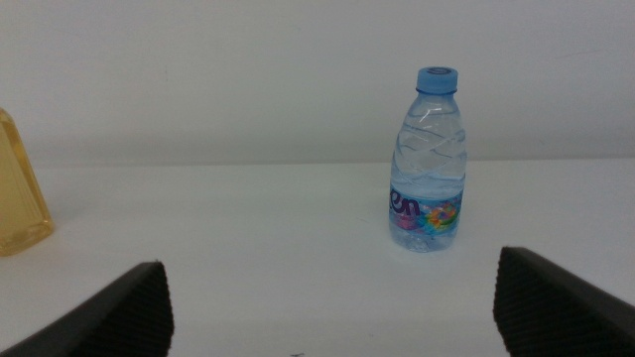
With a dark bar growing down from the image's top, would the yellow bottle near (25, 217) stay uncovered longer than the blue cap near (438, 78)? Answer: yes
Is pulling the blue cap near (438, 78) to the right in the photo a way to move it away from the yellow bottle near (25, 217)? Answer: yes
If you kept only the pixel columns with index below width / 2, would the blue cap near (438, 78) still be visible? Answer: no
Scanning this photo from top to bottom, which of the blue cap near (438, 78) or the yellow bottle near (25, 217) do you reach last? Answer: the yellow bottle
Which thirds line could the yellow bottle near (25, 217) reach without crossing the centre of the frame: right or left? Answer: left
